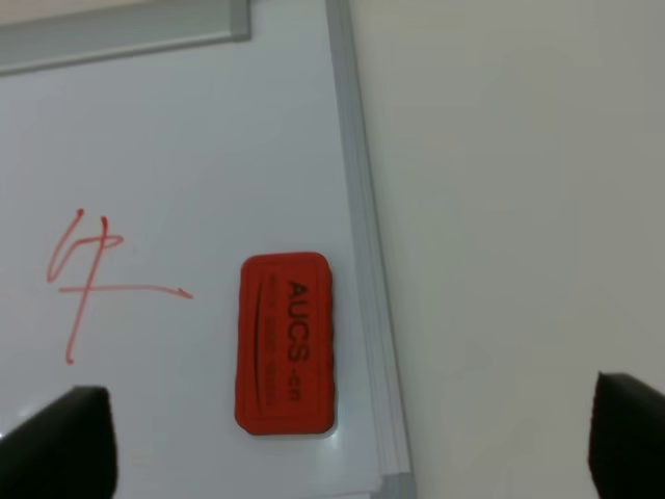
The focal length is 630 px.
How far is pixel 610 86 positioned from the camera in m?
0.441

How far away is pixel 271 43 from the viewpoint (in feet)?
1.566

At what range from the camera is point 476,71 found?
0.455 meters

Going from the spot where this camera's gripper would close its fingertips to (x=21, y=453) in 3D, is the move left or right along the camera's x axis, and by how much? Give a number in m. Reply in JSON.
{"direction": "left", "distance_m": 0.046}

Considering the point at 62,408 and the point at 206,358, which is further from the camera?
the point at 206,358

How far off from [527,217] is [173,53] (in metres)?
0.287

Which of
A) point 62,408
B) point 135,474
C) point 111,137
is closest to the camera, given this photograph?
point 62,408

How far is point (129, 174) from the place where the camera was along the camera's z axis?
452 millimetres

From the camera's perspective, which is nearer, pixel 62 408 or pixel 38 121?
pixel 62 408

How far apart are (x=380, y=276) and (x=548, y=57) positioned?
0.201 m

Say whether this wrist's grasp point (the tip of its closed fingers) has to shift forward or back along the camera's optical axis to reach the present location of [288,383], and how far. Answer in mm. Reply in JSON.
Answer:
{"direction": "forward", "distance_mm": 244}

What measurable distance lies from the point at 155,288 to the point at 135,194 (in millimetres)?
72

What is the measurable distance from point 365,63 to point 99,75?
7.88 inches

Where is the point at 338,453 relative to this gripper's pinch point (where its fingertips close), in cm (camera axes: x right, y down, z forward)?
(-0.1, 8.9, 25.2)

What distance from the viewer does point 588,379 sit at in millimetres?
375

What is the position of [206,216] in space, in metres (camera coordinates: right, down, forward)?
(-0.089, -0.023, 0.435)

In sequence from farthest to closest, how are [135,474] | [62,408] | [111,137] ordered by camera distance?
[111,137] → [135,474] → [62,408]

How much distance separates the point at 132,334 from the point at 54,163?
145mm

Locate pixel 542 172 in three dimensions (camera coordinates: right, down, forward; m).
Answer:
(0.138, -0.052, 0.424)

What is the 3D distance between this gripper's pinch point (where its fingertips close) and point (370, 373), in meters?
0.268

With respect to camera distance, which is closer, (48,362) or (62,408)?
(62,408)

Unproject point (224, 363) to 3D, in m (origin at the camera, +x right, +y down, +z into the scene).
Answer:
(-0.069, 0.071, 0.399)

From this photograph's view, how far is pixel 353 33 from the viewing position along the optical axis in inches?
18.71

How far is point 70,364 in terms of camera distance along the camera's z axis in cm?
40.8

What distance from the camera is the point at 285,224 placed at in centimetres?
42.8

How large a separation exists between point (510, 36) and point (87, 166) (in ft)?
1.044

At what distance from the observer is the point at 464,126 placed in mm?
441
